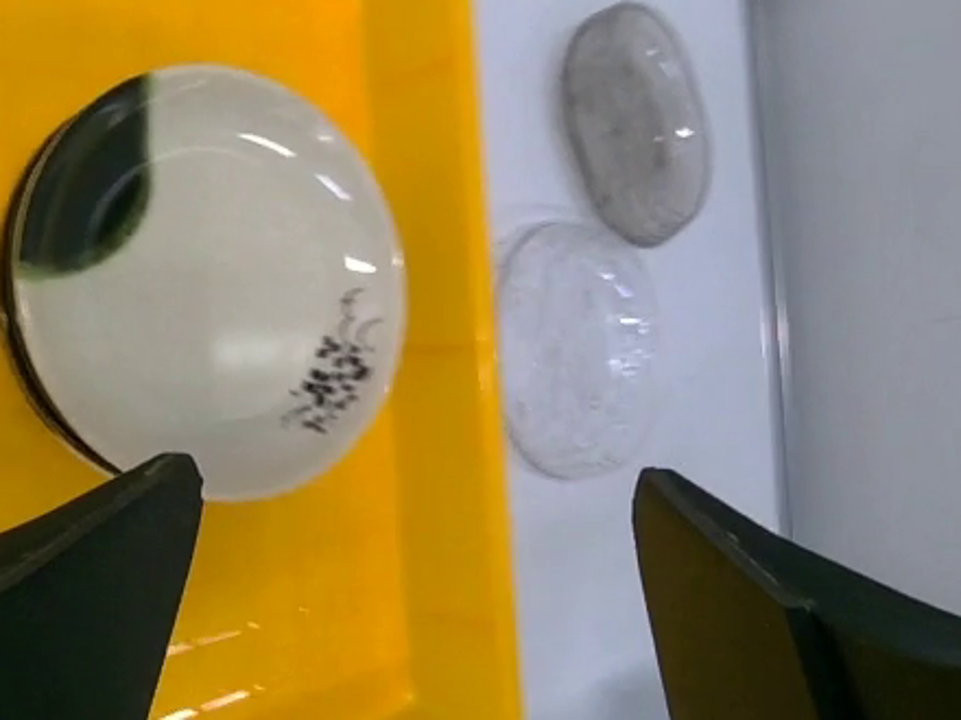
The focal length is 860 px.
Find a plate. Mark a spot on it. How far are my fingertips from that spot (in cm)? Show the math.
Where the fingertips would meet: pixel (410, 479), depth ≈ 14.9 cm
Plate: pixel (199, 267), depth ≈ 30.2 cm
Ahead = object depth - fingertip depth = 30.2 - 14.9 = 15.3 cm
Right of the fingertips ≈ -8.1 cm
Down from the fingertips ≈ -5.8 cm
Distance = √(ahead² + right² + down²) = √(15.3² + (-8.1)² + (-5.8)²) = 18.3 cm
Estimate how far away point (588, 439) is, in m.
0.510
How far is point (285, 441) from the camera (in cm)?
32.0
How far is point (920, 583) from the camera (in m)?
0.674
